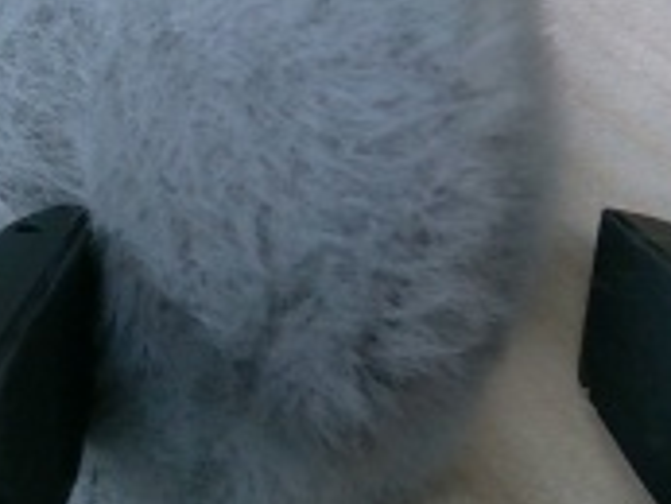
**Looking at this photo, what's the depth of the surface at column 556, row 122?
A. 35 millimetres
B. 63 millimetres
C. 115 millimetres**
C

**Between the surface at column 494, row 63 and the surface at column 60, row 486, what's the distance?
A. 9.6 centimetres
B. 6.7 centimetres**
B

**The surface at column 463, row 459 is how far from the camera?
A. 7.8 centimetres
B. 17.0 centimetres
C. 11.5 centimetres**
C

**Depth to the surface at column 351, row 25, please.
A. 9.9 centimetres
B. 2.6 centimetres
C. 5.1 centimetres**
A

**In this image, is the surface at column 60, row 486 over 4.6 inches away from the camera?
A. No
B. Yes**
A

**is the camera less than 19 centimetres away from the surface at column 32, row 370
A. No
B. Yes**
B

